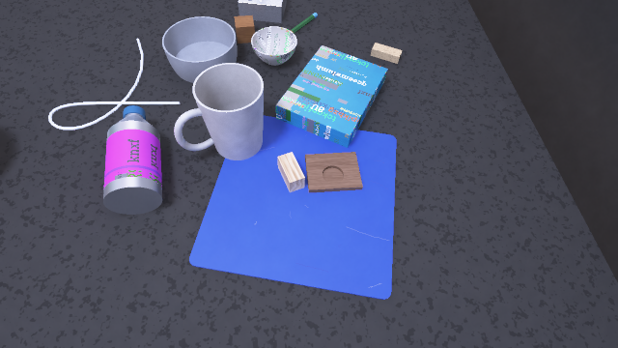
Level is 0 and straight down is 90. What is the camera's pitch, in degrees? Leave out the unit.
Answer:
57
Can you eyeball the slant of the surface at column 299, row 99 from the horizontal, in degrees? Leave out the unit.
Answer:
0
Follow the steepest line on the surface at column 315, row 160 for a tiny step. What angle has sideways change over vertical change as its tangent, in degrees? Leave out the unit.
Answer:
90
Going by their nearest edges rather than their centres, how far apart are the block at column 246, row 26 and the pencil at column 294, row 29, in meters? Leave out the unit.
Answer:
0.06
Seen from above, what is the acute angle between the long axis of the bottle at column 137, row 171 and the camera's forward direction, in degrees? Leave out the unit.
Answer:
18
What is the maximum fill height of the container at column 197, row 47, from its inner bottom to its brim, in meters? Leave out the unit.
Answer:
0.05
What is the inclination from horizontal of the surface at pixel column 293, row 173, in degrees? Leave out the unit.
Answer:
1
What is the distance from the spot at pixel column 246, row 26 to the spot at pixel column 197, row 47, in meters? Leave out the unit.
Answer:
0.10
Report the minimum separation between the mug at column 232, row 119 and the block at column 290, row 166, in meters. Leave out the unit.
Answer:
0.04
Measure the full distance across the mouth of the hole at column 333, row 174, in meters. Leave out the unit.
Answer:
0.03
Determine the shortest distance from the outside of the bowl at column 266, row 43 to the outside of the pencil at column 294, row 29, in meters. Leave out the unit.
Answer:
0.03
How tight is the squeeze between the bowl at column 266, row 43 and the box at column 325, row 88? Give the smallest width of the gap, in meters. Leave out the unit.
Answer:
0.04
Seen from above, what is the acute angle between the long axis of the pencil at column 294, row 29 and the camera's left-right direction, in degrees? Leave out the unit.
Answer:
52
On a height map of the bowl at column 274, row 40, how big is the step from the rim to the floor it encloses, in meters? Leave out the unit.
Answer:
0.04
